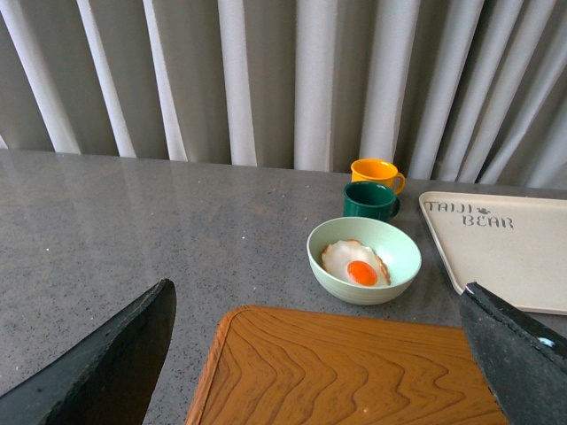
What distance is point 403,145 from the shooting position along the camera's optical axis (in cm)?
68.3

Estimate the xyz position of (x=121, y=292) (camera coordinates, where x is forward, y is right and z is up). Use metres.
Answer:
(0.415, -0.190, -0.089)

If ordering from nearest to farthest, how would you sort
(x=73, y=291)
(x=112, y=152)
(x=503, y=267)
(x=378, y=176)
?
1. (x=73, y=291)
2. (x=503, y=267)
3. (x=378, y=176)
4. (x=112, y=152)

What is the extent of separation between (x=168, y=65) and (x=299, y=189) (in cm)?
30.8

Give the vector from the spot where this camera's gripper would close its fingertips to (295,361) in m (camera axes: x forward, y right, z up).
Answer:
(0.225, 0.003, -0.112)

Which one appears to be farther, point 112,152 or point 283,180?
point 112,152

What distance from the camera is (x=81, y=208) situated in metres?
0.572

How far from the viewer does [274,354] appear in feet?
1.093

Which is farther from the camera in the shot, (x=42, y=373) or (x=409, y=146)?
(x=409, y=146)

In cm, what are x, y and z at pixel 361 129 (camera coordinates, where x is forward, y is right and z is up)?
(68.1, 15.1, 16.9)

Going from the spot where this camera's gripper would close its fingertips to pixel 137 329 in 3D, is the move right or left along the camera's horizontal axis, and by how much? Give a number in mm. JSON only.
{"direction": "left", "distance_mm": 41}

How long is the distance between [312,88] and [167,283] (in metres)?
0.572

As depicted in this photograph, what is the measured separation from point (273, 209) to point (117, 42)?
1.321ft

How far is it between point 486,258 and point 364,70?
0.365 meters

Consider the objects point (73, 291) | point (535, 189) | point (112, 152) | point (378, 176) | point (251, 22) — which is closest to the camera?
point (73, 291)

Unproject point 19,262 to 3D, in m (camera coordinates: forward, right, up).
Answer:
(0.459, -0.344, -0.059)

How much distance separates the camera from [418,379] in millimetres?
313

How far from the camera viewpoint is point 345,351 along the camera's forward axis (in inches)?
13.27

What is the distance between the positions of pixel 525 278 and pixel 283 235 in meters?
0.321

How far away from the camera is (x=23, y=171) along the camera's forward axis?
26.99 inches

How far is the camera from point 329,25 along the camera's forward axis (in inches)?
21.29

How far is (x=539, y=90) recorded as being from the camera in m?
0.568

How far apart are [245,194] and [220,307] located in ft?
0.866

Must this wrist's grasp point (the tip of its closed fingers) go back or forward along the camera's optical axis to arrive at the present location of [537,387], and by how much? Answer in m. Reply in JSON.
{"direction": "back", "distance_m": 0.029}

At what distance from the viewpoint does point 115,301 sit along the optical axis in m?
0.403

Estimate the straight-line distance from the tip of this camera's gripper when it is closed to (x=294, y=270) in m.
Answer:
0.353
